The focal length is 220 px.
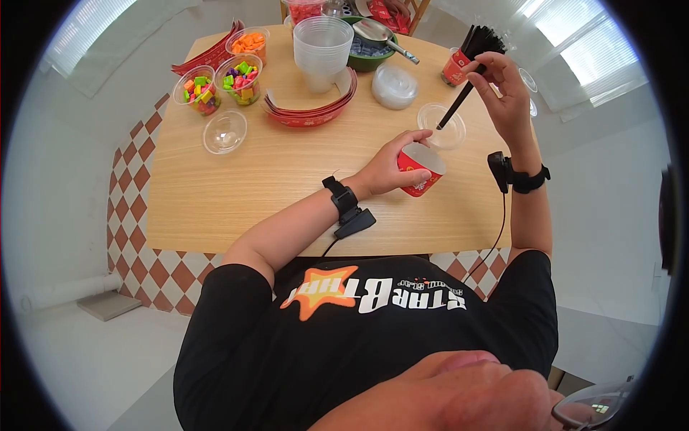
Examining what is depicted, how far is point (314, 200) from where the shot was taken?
33.8cm

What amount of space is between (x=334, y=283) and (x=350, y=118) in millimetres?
322

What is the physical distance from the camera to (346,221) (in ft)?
1.210

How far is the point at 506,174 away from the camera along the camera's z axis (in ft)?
0.890

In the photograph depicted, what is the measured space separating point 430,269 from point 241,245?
0.922ft

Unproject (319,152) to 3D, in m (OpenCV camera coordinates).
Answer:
(-0.039, -0.129, 0.410)

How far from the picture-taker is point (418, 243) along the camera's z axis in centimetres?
42.0

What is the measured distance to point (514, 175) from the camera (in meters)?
0.253

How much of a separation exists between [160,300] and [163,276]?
0.652ft

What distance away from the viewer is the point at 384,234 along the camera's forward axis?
1.319 feet

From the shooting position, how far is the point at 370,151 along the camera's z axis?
0.421m

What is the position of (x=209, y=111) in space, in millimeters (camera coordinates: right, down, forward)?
(-276, -228, 367)

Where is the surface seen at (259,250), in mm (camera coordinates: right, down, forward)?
(-120, 47, 313)

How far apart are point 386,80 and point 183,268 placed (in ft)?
4.429

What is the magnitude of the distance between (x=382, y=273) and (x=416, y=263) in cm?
5.8

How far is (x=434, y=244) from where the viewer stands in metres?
0.435

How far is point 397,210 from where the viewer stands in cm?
41.4

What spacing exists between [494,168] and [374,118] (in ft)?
0.840
